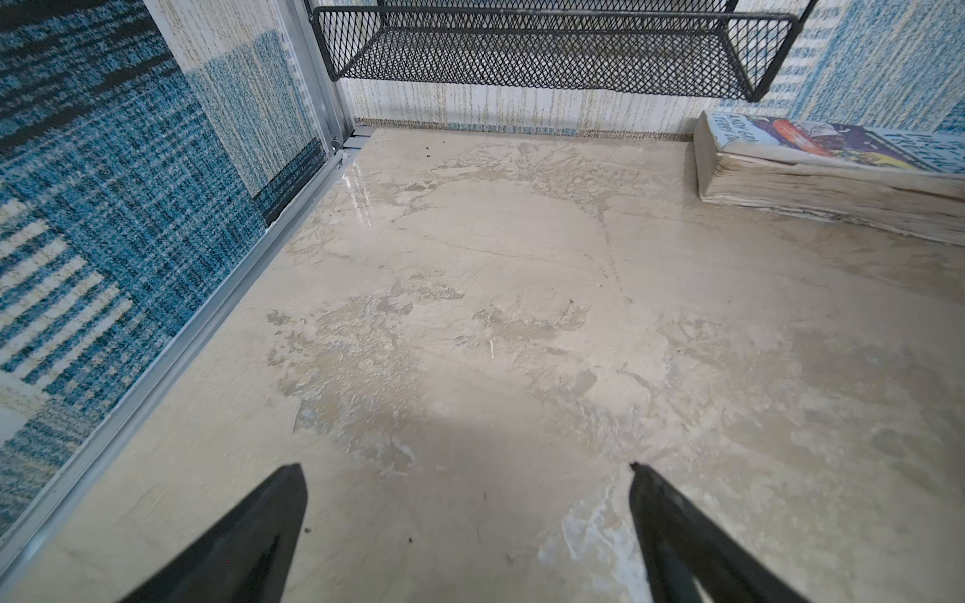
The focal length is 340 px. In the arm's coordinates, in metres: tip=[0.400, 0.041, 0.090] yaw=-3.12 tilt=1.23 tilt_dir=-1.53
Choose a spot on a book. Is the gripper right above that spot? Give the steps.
Book: pixel (809, 183)
Going straight down, the gripper lands at: (468, 541)
Gap right in the image ~ 0.255 m
Gap up in the image ~ 0.195 m
Image right, in the arm's axes = (cos(yaw), sin(yaw)) = (cos(-3.12), sin(-3.12)) = (-1.000, -0.022)
Image up, in the arm's axes = (-sin(yaw), cos(yaw)) = (0.022, -1.000)
Move = gap right * image right + gap up * image up = 0.255 * (-1.000, -0.022) + 0.195 * (0.022, -1.000) = (-0.251, -0.201) m
Target = tip + move = (0.400, 0.041) + (-0.251, -0.201) = (0.149, -0.160) m
Length of the move = sqrt((-0.251)**2 + (-0.201)**2) = 0.322 m
Lined up (within 0.02 m)? 0.322 >= 0.02, so no
